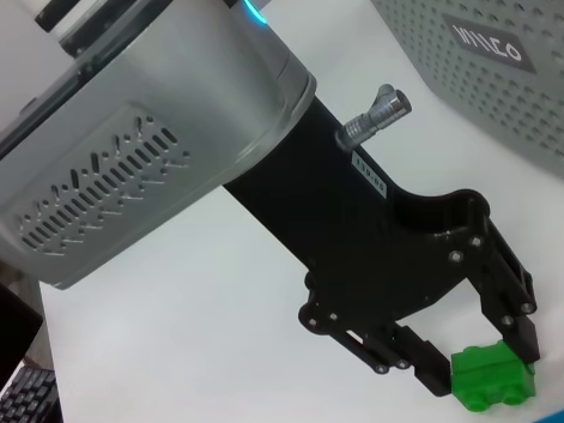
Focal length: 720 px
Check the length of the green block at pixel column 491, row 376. In real life, the green block at pixel column 491, row 376 is about 3.2 centimeters long.
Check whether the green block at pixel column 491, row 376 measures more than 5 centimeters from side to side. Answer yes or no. no
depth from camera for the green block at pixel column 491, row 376 The green block at pixel column 491, row 376 appears at a camera distance of 30.2 centimeters.
